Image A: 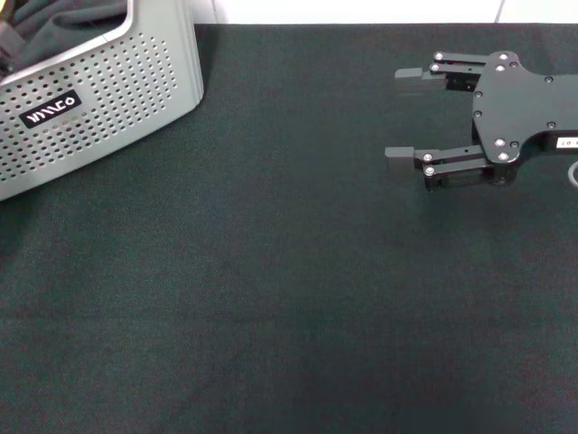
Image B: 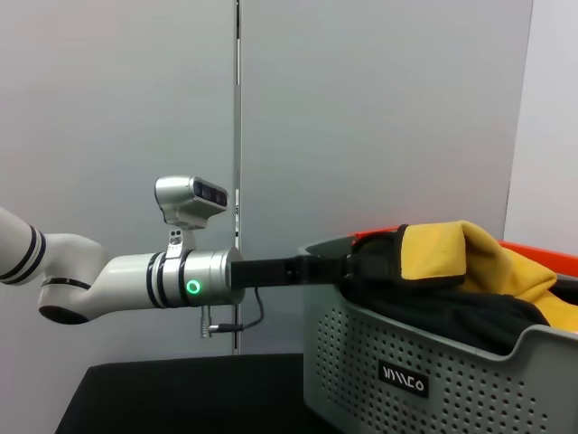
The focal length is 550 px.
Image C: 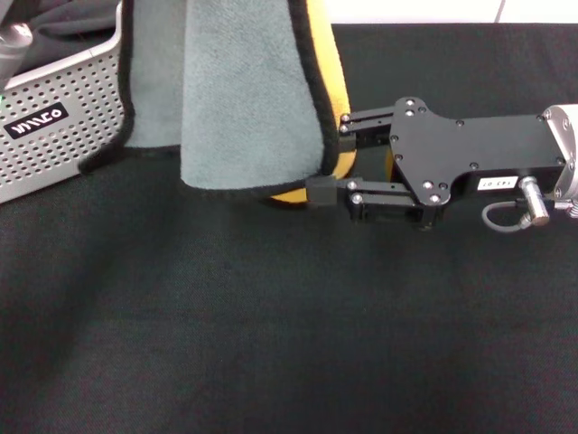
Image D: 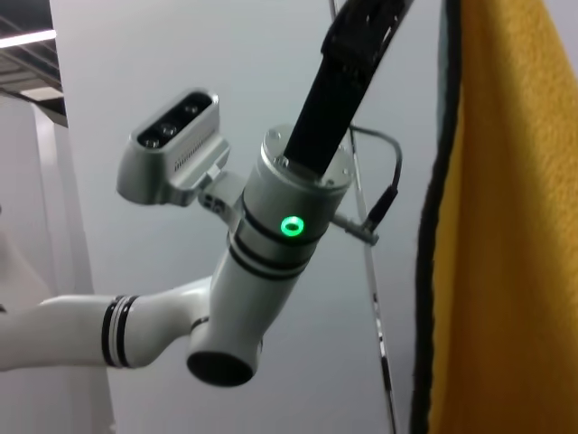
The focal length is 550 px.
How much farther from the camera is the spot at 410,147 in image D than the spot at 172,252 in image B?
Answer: 21.0 cm
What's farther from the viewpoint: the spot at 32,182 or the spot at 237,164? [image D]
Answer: the spot at 32,182
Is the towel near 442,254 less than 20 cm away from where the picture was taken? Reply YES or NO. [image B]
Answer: NO
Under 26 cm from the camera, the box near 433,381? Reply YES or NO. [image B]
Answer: NO
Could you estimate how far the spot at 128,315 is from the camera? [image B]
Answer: 73.3 cm
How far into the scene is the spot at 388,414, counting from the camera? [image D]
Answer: 69.7 cm
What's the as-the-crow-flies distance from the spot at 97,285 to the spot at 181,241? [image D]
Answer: 12.3 cm
